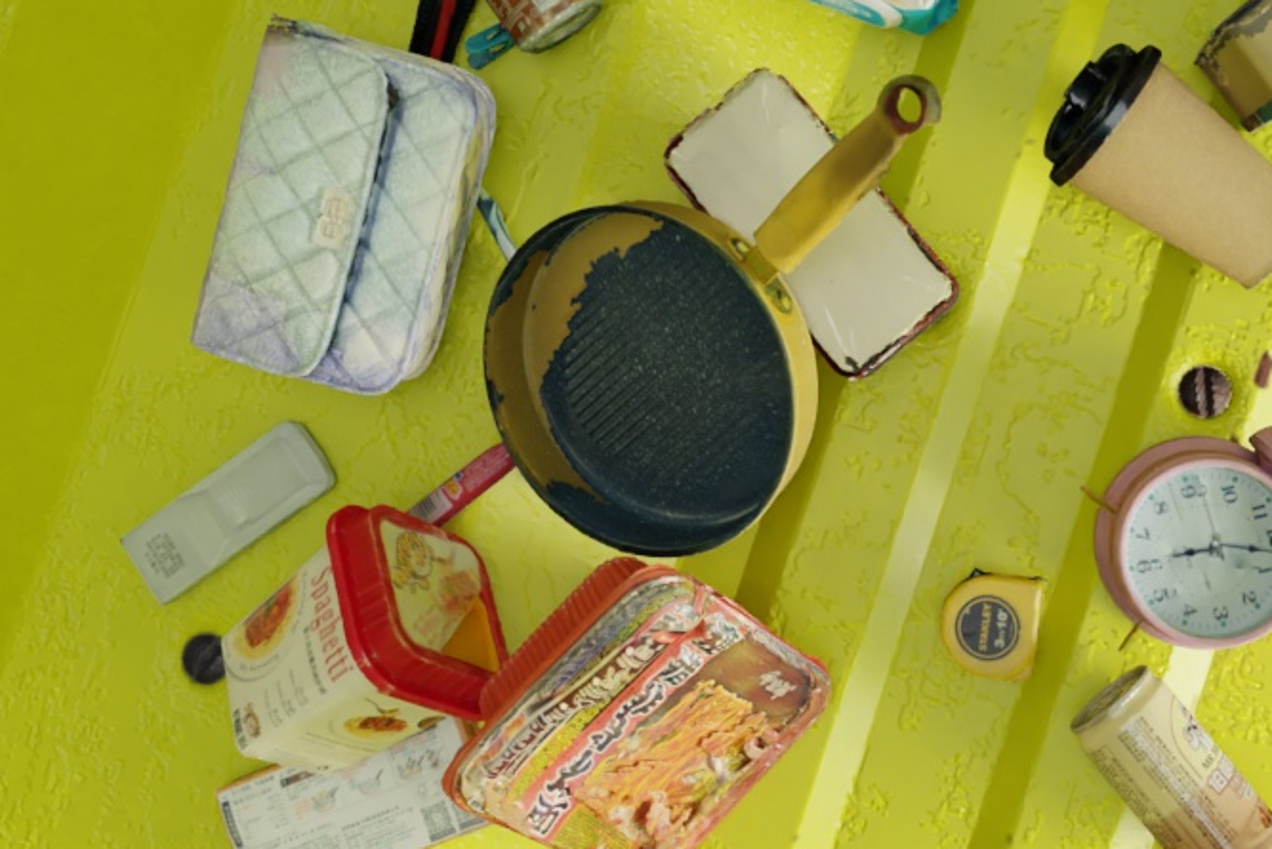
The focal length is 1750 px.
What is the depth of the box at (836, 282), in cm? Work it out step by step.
Endpoints: (710, 107), (911, 341)
Real span ≈ 17.0 cm
Span in pixels = sqrt((911 - 710)^2 + (341 - 107)^2) = 308 px
Depth = focal length * real span / span in pixels = 1750 * 17.0 / 308 = 96.6 cm
